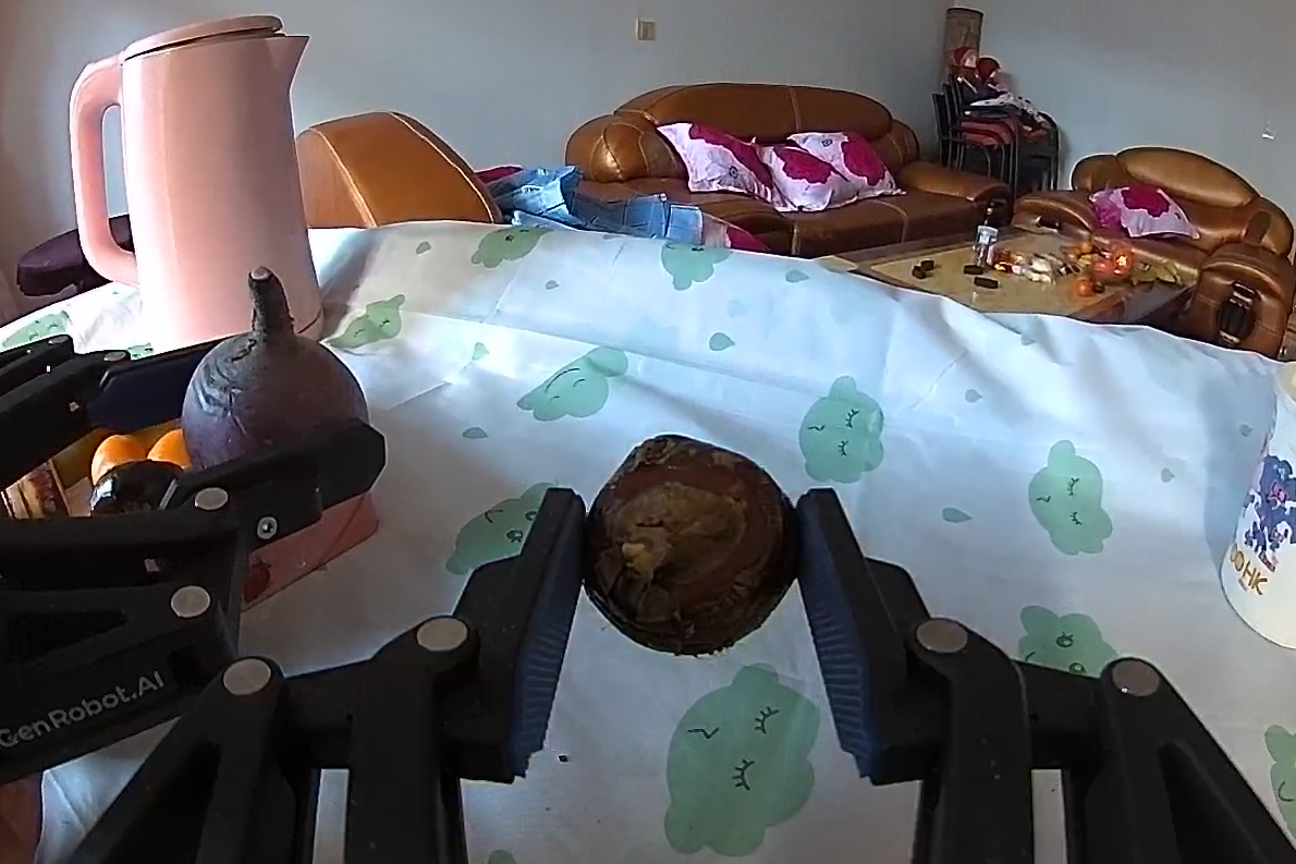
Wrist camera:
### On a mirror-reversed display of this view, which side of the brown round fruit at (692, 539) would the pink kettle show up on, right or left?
Right

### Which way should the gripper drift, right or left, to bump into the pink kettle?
Left

